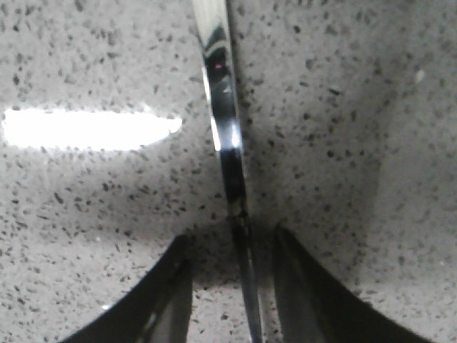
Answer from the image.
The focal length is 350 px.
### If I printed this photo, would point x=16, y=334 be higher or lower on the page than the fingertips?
lower

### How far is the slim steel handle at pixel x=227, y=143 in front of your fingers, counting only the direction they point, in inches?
0.2 in

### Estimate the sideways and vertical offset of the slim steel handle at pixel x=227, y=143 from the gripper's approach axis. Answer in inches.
0.1 in to the left and 1.5 in up

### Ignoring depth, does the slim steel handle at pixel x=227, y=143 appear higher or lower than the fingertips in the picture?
higher

